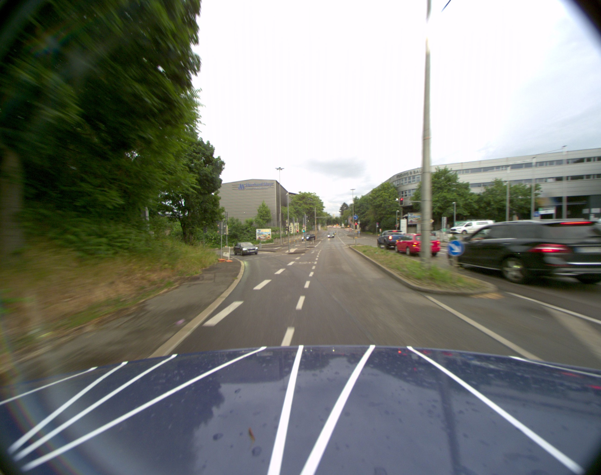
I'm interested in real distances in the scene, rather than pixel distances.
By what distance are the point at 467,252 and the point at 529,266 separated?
166 centimetres

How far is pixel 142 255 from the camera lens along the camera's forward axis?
7230mm

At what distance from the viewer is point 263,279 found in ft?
29.7

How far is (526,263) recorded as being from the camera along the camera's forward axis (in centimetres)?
562

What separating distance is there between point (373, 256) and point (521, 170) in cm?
5933

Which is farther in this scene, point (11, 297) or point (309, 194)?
point (309, 194)

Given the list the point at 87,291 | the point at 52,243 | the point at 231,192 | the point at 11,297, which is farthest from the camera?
the point at 231,192

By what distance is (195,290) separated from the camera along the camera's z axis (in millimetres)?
7096

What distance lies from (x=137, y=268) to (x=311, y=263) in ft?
28.0

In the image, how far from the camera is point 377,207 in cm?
5925

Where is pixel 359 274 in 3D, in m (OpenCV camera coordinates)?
(2.32, 1.42, 8.55)

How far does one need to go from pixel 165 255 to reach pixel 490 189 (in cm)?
6581

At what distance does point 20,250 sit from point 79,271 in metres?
0.98

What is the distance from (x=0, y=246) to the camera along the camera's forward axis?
152 inches

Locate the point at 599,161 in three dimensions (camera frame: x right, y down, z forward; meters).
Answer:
(61.41, -16.22, 43.56)

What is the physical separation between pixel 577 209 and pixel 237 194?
8060 cm

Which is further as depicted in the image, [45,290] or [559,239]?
[559,239]

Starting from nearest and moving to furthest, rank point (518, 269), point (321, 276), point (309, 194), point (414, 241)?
1. point (518, 269)
2. point (321, 276)
3. point (414, 241)
4. point (309, 194)

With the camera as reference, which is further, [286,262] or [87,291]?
[286,262]

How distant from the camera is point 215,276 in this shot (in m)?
9.68

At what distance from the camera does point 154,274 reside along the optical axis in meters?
7.87

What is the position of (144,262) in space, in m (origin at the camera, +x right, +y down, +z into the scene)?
(-5.46, 0.78, 7.35)

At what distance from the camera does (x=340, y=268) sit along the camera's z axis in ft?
33.5
